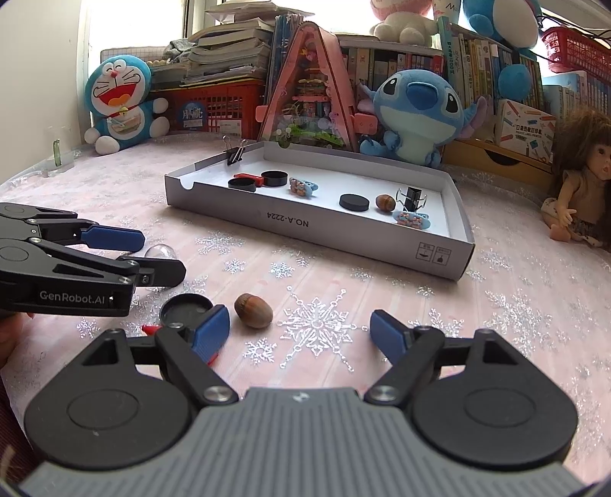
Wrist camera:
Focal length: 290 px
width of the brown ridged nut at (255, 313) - 0.023 m.
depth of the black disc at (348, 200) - 0.306 m.
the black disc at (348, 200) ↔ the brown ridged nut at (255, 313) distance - 0.190 m.
